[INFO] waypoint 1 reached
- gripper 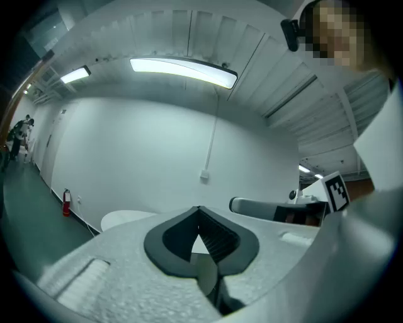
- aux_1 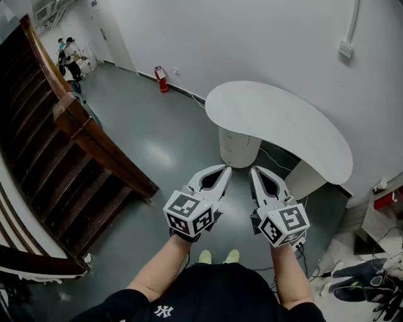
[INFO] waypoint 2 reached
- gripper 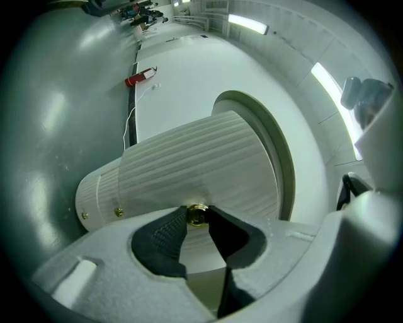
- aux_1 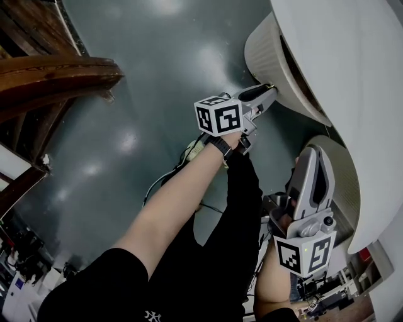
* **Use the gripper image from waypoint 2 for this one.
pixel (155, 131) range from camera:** 84.2 centimeters
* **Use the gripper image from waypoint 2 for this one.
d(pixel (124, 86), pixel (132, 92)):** 13.5 centimeters
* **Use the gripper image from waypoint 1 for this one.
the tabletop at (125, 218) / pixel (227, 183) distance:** 115.8 centimeters
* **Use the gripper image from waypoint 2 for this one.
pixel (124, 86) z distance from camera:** 86.2 centimeters
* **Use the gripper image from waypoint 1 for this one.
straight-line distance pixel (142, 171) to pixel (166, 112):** 86.8 centimeters
